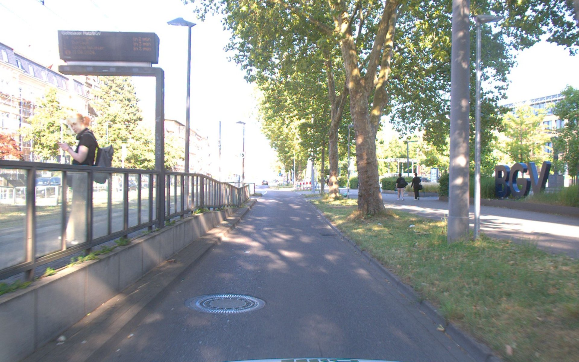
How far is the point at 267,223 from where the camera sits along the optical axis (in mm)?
17529

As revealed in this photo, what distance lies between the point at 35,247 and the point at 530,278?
5.87m

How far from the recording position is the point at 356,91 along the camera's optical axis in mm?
17110

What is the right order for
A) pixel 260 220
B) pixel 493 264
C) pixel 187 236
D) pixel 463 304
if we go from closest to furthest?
1. pixel 463 304
2. pixel 493 264
3. pixel 187 236
4. pixel 260 220

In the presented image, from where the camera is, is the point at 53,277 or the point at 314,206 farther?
the point at 314,206

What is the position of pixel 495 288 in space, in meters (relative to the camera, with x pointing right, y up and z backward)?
(2.53, -1.33, -6.13)

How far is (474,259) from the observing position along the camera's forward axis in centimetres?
814

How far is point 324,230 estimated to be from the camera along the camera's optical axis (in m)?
16.0

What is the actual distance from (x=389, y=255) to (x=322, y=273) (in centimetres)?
169

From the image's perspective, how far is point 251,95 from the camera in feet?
204

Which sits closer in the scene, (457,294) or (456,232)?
(457,294)

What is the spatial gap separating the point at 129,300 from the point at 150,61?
4.35 m

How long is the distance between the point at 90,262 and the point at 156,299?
3.34 ft

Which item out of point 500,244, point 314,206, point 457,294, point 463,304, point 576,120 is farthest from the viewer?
point 576,120

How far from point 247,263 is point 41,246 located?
5253mm

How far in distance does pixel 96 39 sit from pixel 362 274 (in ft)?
19.6

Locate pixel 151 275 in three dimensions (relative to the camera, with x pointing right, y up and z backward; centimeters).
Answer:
(-205, -133, -701)

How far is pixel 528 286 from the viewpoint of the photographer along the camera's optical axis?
605 cm

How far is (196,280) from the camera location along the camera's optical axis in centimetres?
750

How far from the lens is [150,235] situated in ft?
24.7

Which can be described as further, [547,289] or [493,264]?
[493,264]

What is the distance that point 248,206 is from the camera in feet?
80.6

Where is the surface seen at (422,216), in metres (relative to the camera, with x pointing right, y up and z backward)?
(4.36, -1.25, -16.50)
